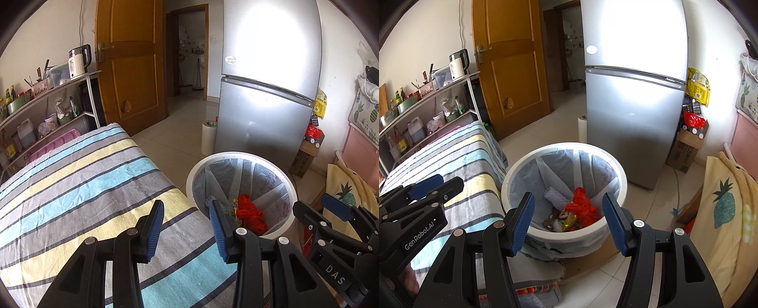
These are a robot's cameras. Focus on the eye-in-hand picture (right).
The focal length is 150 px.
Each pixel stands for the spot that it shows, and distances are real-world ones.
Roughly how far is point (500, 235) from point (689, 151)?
1.055 meters

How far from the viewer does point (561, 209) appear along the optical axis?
1.283 ft

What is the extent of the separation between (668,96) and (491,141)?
723 millimetres

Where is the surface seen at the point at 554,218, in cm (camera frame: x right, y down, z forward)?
(-3.5, 15.1, 35.1)

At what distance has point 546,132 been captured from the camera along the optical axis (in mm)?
1386

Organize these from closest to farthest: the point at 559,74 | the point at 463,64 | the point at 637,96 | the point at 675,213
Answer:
the point at 637,96 < the point at 675,213 < the point at 463,64 < the point at 559,74

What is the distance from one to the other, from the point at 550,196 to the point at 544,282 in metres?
0.257

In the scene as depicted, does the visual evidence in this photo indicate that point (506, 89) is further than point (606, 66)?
Yes

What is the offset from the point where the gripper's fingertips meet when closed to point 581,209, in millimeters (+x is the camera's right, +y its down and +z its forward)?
(30, 73, 178)

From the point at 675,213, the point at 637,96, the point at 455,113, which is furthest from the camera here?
the point at 455,113

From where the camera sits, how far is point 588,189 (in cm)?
40.6

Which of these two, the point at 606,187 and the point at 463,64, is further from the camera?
the point at 463,64

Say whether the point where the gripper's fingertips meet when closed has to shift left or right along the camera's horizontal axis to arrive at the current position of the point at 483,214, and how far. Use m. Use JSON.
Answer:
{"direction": "left", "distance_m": 0.116}

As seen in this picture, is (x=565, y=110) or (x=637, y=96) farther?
(x=565, y=110)

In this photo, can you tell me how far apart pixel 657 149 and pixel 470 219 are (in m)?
0.701

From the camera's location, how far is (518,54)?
3.578 feet

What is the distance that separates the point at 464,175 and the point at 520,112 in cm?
132.2

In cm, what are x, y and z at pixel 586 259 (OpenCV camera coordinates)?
(5.7, 29.3, 35.2)

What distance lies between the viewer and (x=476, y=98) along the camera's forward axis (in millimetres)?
1076

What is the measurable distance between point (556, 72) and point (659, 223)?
9.604 feet

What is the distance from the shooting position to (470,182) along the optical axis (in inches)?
8.49

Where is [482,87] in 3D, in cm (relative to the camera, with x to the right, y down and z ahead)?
(-74.5, -62.3, 99.3)

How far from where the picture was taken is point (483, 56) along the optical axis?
844mm

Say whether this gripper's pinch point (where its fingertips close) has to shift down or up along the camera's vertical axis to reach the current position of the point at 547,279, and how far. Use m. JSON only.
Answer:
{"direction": "down", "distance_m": 0.130}

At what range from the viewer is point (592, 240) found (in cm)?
20.4

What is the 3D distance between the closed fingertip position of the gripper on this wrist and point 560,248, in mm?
164

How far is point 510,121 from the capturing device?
1.367 meters
